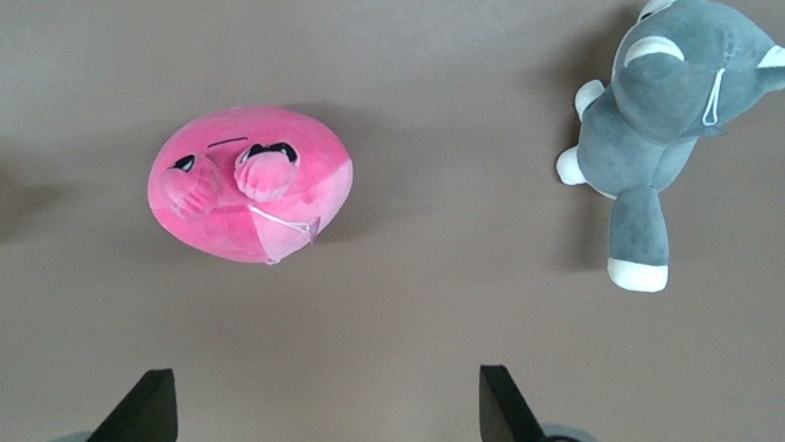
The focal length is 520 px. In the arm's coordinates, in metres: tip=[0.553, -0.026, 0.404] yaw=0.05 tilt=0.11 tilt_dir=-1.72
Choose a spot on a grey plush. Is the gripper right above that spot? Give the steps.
Grey plush: at (665, 127)
Where the gripper would land: (356, 161)
Offset right in the picture ~ 0.262 m
Offset up in the picture ~ 0.049 m
Picture right, in the arm's axes = (cos(yaw), sin(yaw)) = (cos(0.05), sin(0.05)) = (0.999, 0.050)
Picture up, in the arm's axes = (-sin(yaw), cos(yaw)) = (-0.050, 0.999)
Move = offset right * picture right + offset up * picture up = 0.262 * (0.999, 0.050) + 0.049 * (-0.050, 0.999) = (0.259, 0.062) m
Target = tip + move = (0.553, -0.026) + (0.259, 0.062) = (0.812, 0.036) m
Distance to move = sqrt(0.259**2 + 0.062**2) = 0.266 m
Lined up (within 0.02 m)? 0.266 >= 0.02, so no
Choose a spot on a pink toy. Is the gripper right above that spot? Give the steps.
Pink toy: at (250, 203)
Where the gripper would land: (356, 161)
Offset right in the picture ~ -0.082 m
Offset up in the picture ~ -0.008 m
Picture right, in the arm's axes = (cos(yaw), sin(yaw)) = (cos(0.05), sin(0.05)) = (0.999, 0.050)
Picture up, in the arm's axes = (-sin(yaw), cos(yaw)) = (-0.050, 0.999)
Move = offset right * picture right + offset up * picture up = -0.082 * (0.999, 0.050) + (-0.008) * (-0.050, 0.999) = (-0.082, -0.012) m
Target = tip + move = (0.553, -0.026) + (-0.082, -0.012) = (0.471, -0.038) m
Distance to move = sqrt((-0.082)**2 + (-0.012)**2) = 0.083 m
Lined up (within 0.02 m)? 0.083 >= 0.02, so no
